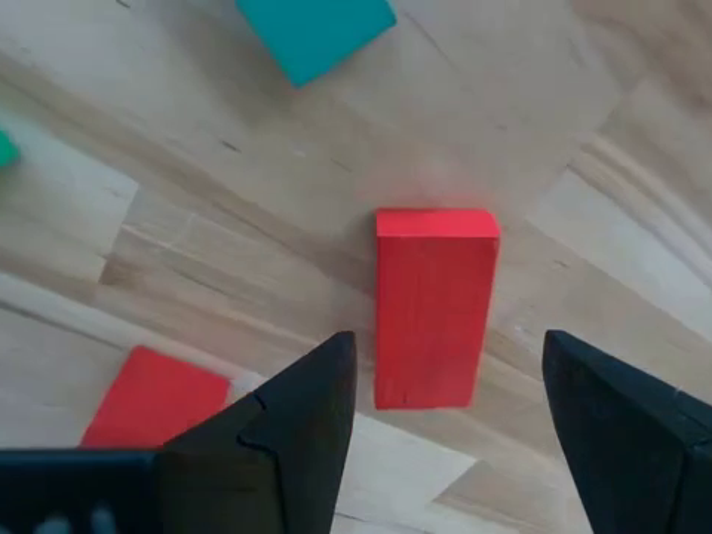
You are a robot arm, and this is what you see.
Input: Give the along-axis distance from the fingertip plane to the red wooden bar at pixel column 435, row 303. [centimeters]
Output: 1.9 cm
